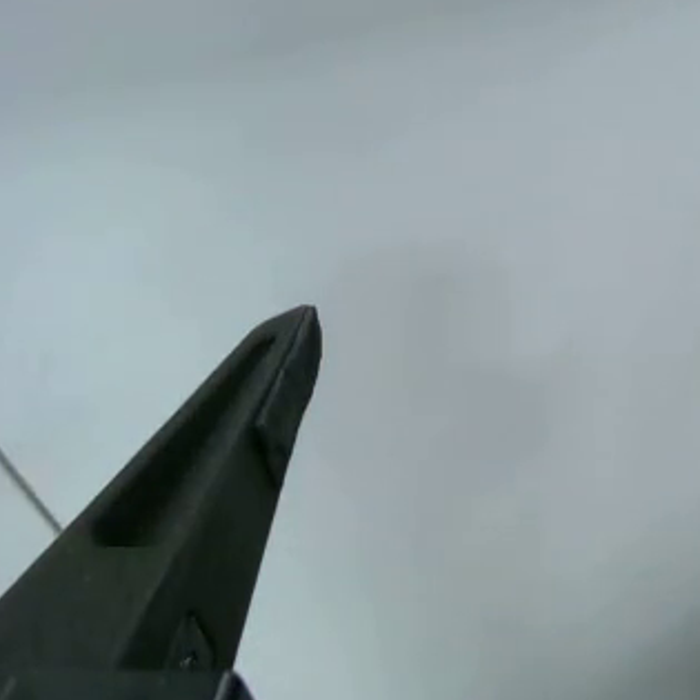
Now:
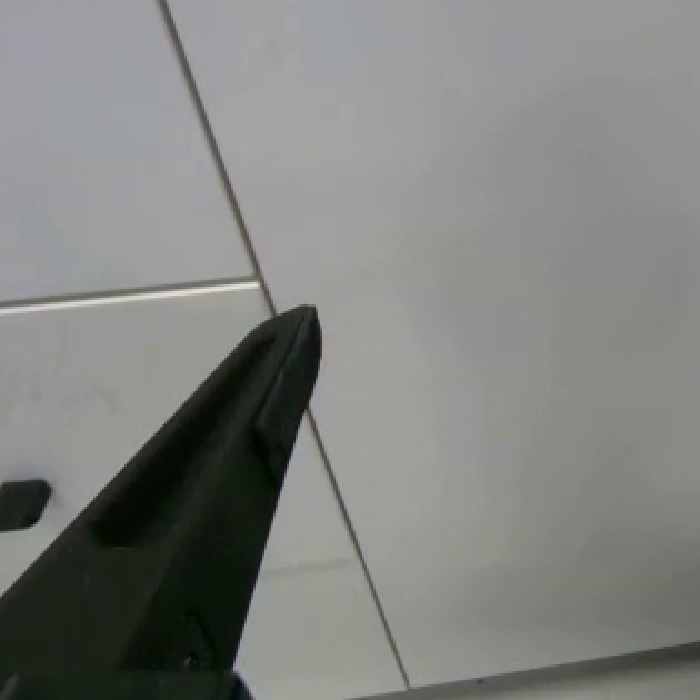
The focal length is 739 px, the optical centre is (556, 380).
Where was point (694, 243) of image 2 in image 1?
[501, 411]
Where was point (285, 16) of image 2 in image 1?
[49, 341]
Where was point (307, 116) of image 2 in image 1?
[95, 418]
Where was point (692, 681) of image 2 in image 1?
out of view
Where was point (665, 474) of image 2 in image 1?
[553, 615]
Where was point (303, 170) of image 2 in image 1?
[104, 465]
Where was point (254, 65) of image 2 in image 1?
[28, 390]
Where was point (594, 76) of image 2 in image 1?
[360, 308]
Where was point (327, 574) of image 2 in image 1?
out of view
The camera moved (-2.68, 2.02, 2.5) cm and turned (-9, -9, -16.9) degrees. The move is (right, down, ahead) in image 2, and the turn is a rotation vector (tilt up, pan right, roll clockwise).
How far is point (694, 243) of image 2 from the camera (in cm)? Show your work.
Match in image 1: (501, 411)
Lens distortion: small
Without the rotation = (501, 411) rotated by (9, 9, 16.9) degrees = (626, 296)
Parallax in x = 626 - 694 = -68 px
Pixels from centre = 626 - 556 = 70 px
Depth = (focal length × move right - pixels from centre × move ahead) / parallax = (739 × (-2.68) - 70 × 2.5) / (-68) = (-1980.52 - 175) / (-68) = -2155.52 / (-68) = 31.7 cm
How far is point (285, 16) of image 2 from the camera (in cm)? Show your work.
Match in image 1: (49, 341)
Lens distortion: small
Without the rotation = (49, 341) rotated by (9, 9, 16.9) degrees = (236, 109)
Parallax in y = 109 - 16 = 93 px
Pixels from centre = 109 - 380 = -271 px
Depth = (focal length × move down - pixels from centre × move ahead) / parallax = (739 × 2.02 - (-271) × 2.5) / 93 = (1492.78 - (-677.5)) / 93 = 2170.28 / 93 = 23.3 cm
